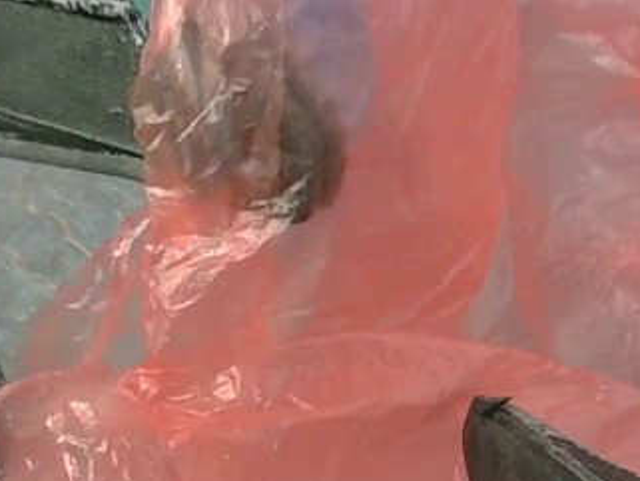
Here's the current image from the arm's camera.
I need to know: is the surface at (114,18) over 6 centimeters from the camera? Yes
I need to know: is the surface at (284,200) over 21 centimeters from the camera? No
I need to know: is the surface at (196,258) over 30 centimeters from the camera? No
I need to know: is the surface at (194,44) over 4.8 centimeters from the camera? Yes
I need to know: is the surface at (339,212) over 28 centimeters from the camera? No
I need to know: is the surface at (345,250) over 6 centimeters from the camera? Yes
